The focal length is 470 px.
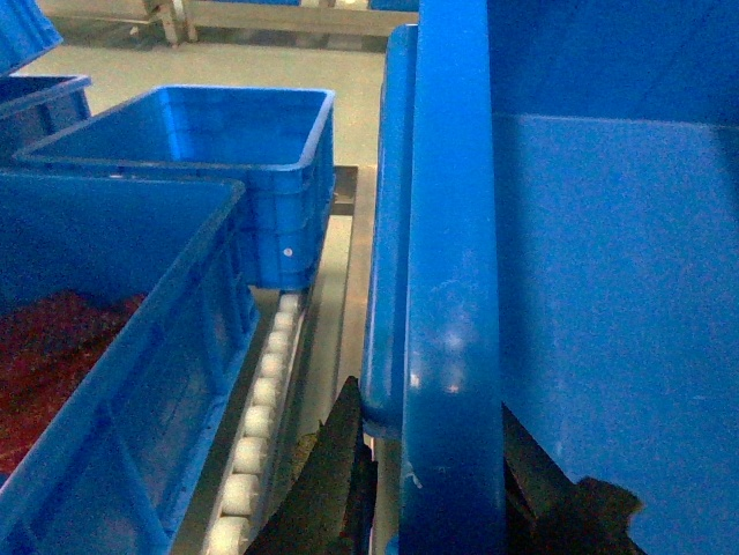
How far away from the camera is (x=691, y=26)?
0.830 feet

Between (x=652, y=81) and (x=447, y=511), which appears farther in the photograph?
(x=652, y=81)

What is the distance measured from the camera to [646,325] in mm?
249

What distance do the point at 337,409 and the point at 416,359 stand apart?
0.74 inches

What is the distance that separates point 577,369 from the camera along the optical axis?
9.21 inches

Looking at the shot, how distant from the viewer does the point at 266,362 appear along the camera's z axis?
1.715 ft

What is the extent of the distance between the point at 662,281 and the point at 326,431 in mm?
246

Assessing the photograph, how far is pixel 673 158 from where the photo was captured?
11.10 inches

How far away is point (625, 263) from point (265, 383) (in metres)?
0.369

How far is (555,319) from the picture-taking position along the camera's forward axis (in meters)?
0.248

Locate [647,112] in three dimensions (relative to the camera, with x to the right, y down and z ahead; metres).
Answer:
(0.173, -0.113, 0.298)

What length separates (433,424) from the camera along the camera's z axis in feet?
0.230

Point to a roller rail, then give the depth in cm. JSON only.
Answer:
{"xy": [260, 405], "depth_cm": 47.1}

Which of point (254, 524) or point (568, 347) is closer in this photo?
point (568, 347)

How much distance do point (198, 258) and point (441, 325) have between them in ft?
1.020

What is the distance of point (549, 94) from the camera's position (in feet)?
0.958

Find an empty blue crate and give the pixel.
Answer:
(209,162)

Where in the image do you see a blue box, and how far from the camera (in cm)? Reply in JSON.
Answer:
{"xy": [105, 383], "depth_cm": 23.4}

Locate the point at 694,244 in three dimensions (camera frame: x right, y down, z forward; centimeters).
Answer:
(18.2, -2.5, 26.8)

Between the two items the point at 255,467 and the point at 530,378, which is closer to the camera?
the point at 530,378
